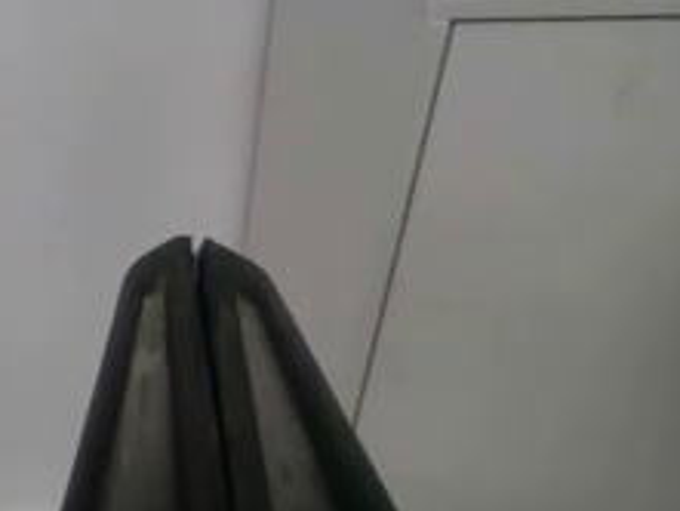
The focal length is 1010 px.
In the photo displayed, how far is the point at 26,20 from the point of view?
625 mm

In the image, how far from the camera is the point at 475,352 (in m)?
0.515

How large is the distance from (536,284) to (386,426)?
4.12 inches

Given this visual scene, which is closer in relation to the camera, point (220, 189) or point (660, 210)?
point (660, 210)

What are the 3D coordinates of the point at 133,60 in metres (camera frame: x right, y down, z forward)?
(-0.136, -0.129, 0.660)

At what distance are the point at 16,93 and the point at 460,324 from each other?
1.119ft

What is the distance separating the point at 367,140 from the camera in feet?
1.562

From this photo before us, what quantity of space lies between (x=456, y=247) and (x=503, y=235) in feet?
0.069

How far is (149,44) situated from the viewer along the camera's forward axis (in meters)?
0.657

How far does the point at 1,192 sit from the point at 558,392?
39.5cm

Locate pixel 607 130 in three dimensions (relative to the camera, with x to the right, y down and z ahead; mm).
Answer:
(105, -50, 446)

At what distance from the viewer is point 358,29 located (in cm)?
48.4

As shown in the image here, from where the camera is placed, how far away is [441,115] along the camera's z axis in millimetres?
415

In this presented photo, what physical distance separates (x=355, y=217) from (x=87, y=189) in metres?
0.283

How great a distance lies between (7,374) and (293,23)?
397 mm

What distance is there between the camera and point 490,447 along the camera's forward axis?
1.874ft

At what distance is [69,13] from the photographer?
2.065 feet

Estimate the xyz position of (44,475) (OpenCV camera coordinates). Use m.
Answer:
(-0.269, 0.202, 0.886)

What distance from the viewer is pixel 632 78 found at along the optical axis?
0.432 meters
